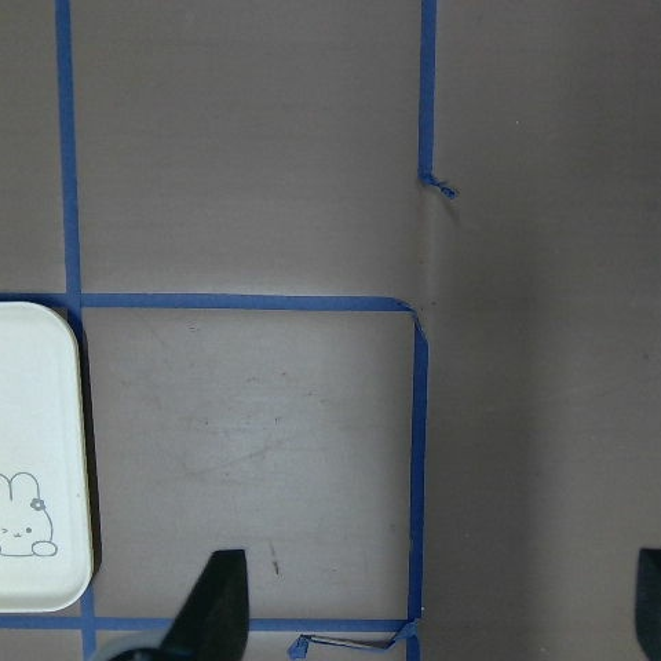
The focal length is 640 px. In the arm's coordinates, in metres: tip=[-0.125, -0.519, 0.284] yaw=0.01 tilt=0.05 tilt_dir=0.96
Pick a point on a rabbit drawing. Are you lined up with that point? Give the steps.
Rabbit drawing: at (10, 517)
Where the gripper would land: (408, 384)
Offset right in the picture ≈ -0.288 m
Offset up in the picture ≈ -0.088 m
Picture right, in the arm's axes = (cos(yaw), sin(yaw)) = (cos(0.01), sin(0.01)) = (1.000, 0.010)
Picture up, in the arm's axes = (-sin(yaw), cos(yaw)) = (-0.010, 1.000)
Move = offset right · picture right + offset up · picture up = -0.288 · (1.000, 0.010) + (-0.088) · (-0.010, 1.000) = (-0.287, -0.091) m
Target = tip + move = (-0.125, -0.519) + (-0.287, -0.091) = (-0.412, -0.610) m
Distance to move = √((-0.287)² + (-0.091)²) = 0.301 m
Lined up (within 0.02 m)? 0.301 ≥ 0.02, so no
